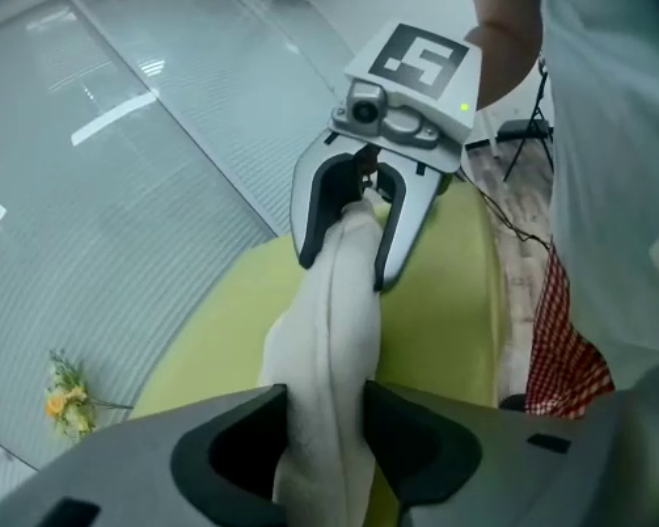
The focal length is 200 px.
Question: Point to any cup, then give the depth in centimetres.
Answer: No cup in view

Question: Give the pixel coordinates of any towel.
Answer: 334,332

